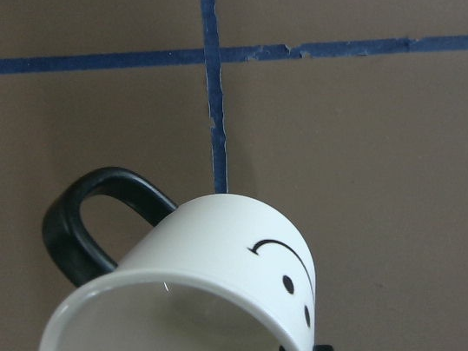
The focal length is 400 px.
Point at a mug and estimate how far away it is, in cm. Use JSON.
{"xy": [219, 281], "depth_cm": 11.6}
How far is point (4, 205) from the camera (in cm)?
27.1
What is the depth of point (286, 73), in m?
0.263
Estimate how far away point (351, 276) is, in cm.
28.1
